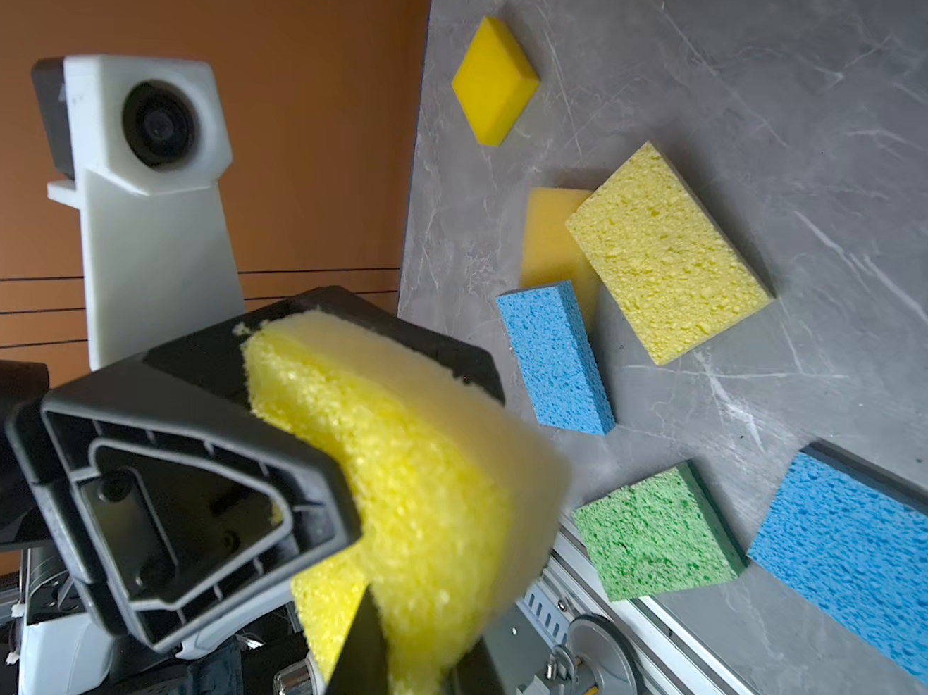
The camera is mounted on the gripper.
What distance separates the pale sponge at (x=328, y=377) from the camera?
~9.0cm

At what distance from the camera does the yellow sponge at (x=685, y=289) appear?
~30.8cm

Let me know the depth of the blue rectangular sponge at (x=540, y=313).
~38.6cm

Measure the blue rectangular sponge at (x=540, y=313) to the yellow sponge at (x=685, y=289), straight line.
~10.8cm

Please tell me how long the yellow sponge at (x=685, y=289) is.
~12.0cm

